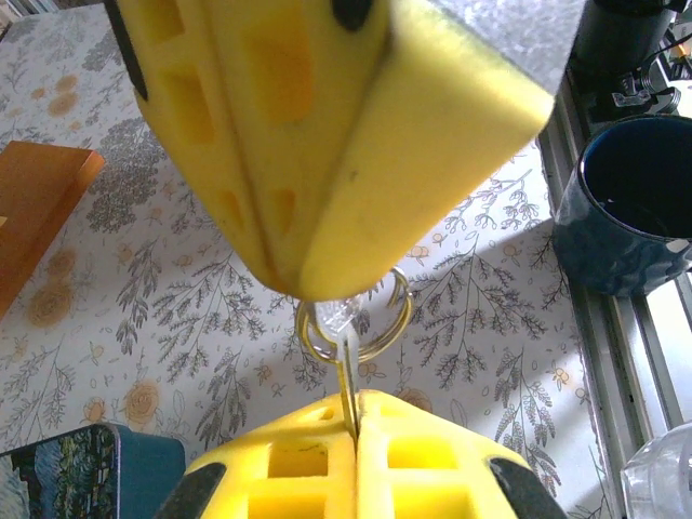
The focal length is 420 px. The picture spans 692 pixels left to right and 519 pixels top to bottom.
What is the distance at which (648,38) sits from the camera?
0.319 meters

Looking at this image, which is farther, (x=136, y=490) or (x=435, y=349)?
(x=435, y=349)

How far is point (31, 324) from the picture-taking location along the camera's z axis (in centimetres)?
36.7

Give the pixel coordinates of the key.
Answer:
[348, 378]

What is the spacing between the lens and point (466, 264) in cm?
31.9

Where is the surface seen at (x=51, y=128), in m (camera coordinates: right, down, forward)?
(-0.355, -0.157, 0.495)

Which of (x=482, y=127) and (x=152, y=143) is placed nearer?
(x=482, y=127)

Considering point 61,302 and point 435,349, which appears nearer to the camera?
point 435,349

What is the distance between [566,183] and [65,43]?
66.4 cm

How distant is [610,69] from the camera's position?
1.137 feet

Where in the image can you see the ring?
(395,333)

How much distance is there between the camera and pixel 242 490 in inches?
2.28

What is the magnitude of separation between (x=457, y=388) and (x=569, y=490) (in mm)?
82

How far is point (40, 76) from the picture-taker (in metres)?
0.552

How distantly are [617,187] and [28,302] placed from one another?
1.620ft

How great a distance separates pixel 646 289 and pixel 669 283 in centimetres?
2.3

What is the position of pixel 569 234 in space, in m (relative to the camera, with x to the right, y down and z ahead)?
(0.140, -0.017, 0.267)

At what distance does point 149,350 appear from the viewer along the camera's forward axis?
334mm

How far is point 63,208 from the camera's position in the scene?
415mm
